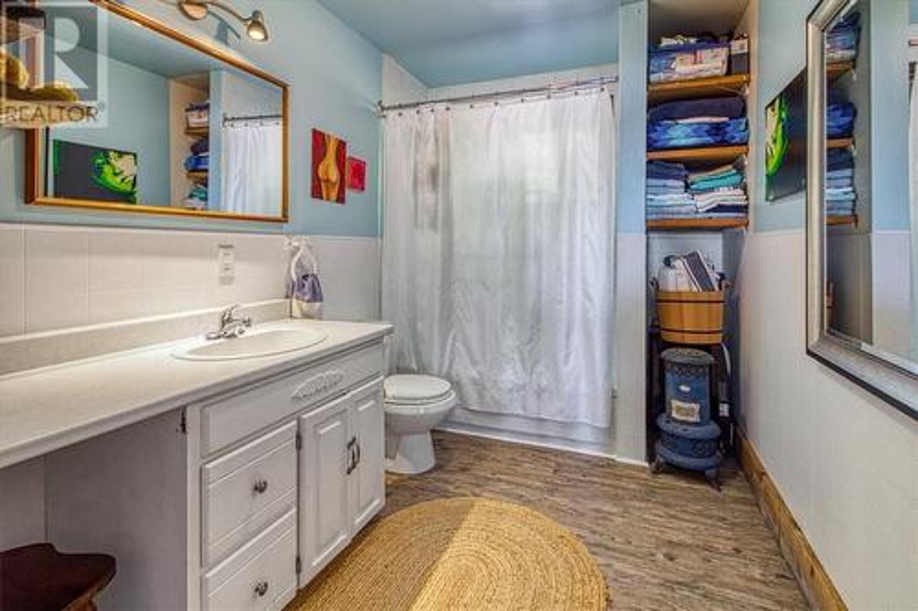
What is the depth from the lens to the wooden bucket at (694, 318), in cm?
235.5
